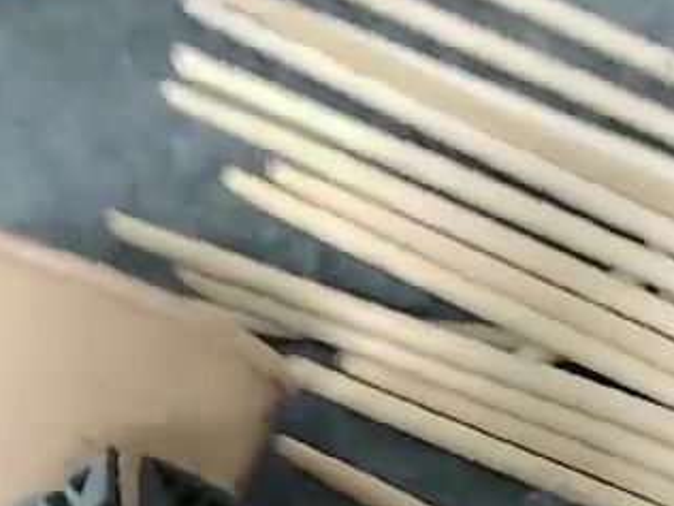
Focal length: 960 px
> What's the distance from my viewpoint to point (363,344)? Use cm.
18.7 cm
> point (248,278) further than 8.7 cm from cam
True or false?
true
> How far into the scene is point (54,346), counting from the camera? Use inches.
5.1 in
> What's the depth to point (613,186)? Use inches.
7.6 in
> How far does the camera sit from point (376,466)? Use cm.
18.4 cm
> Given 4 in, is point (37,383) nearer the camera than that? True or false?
false
